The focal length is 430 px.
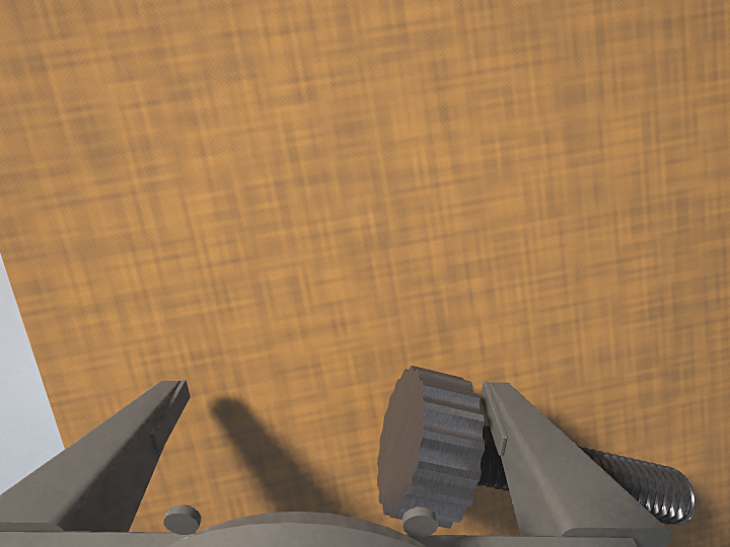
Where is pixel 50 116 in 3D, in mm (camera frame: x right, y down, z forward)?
(-83, -41, 112)

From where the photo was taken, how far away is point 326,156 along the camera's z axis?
0.120 metres

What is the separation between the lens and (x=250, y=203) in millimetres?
120

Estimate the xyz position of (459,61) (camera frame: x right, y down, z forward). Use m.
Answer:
(0.027, -0.060, 0.120)

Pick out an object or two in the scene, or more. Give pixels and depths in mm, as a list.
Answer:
- bolt [452,449]: 99 mm

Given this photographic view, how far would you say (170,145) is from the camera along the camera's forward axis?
11.6 cm

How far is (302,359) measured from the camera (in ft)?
0.424

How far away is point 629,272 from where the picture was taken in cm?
13.5

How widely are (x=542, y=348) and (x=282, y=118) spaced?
4.15 inches

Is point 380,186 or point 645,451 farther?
point 645,451

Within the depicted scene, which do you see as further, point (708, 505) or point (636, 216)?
point (708, 505)

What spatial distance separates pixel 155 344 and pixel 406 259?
7.7cm

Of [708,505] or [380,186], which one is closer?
[380,186]

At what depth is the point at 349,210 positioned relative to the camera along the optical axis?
123 mm

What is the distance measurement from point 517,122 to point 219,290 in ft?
0.325

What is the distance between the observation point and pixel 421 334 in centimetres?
13.2

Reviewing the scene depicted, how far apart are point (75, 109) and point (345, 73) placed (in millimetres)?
72

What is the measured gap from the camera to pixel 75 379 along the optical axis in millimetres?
124
